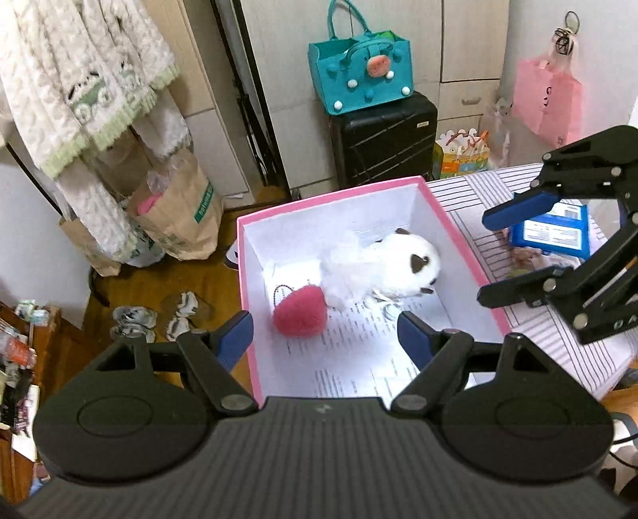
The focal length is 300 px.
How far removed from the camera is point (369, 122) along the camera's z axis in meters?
0.835

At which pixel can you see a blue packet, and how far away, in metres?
[554, 236], 0.313 metres

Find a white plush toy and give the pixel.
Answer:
(399, 262)

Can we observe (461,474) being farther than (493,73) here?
No

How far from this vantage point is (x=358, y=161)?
0.928 m

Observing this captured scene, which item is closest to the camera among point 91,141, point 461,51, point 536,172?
point 536,172

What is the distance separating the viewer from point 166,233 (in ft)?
2.960

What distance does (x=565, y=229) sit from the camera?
0.306 metres

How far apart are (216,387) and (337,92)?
0.862 meters

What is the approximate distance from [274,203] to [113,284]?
3.032 ft

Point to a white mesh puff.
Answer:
(343, 272)

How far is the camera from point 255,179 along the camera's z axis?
4.566ft

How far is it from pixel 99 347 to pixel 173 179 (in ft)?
2.015

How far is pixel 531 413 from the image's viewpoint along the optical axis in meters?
0.044

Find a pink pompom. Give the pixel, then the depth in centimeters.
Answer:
(299, 313), 30.7 centimeters

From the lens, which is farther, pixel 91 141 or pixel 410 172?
pixel 410 172

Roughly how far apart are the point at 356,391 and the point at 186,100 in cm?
109.0

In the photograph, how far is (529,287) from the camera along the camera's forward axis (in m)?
0.127

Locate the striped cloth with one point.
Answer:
(530,335)

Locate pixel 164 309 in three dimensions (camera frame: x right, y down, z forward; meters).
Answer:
(-0.653, 0.261, 1.091)

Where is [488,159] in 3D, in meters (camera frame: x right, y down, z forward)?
(0.781, -0.405, 1.199)

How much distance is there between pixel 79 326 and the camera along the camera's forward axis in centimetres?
97.2

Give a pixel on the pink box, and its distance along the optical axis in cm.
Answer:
[471,256], 24.4 cm
